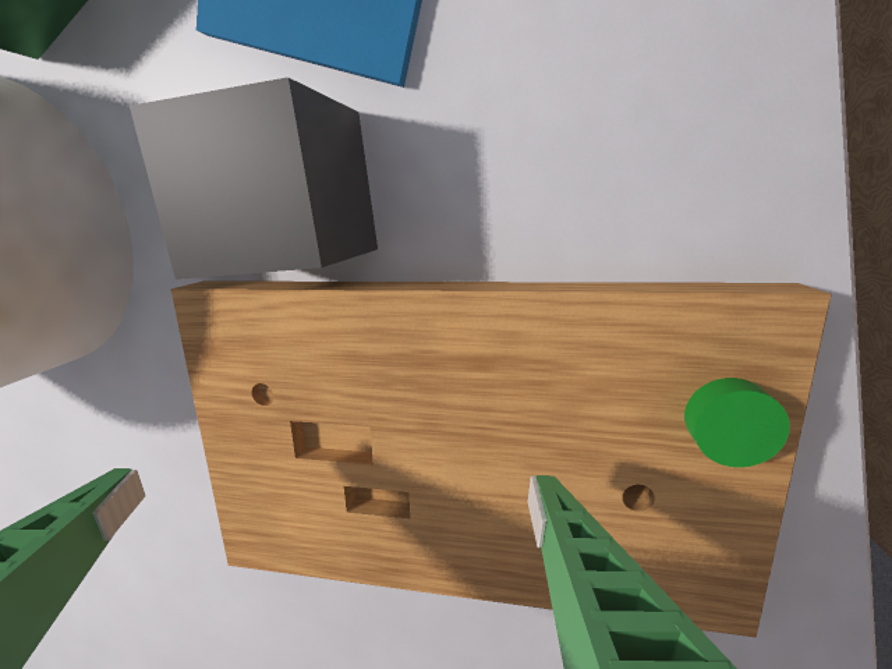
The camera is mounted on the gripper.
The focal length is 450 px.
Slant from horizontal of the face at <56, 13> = 90 degrees
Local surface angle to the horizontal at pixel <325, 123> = 90 degrees
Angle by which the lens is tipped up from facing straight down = 20 degrees
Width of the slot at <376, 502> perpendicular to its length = 11 mm
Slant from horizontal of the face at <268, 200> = 0 degrees
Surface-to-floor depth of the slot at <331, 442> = 8 mm
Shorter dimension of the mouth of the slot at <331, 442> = 14 mm
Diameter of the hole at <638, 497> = 9 mm
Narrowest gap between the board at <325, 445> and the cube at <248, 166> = 8 mm
